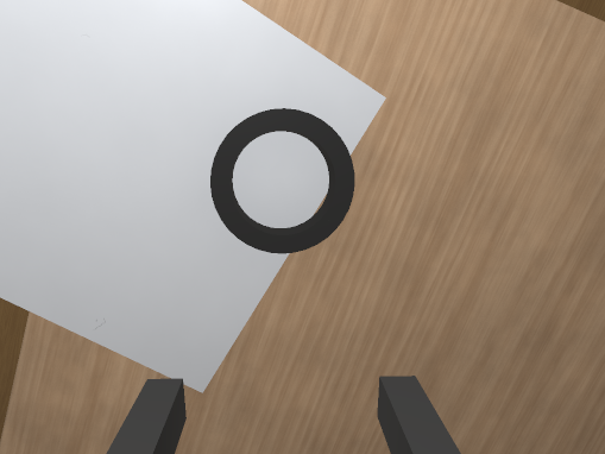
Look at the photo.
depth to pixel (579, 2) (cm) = 120.5
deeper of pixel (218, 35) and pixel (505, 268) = pixel (505, 268)
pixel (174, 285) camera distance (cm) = 28.5
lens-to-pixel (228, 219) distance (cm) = 25.5
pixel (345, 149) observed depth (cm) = 25.4
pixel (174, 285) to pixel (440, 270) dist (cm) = 22.5
